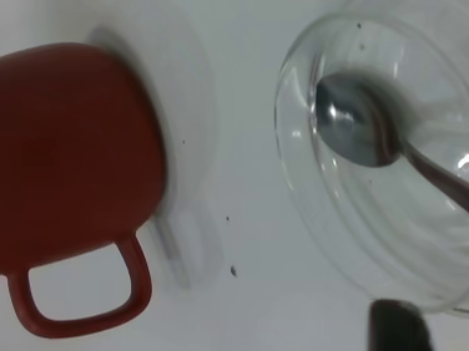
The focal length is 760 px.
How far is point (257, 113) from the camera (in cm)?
26.2
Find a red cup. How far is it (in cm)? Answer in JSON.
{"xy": [34, 147], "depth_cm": 29.2}
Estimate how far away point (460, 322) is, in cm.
21.0
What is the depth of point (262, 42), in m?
0.248
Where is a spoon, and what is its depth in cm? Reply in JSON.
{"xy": [364, 118], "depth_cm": 21.1}
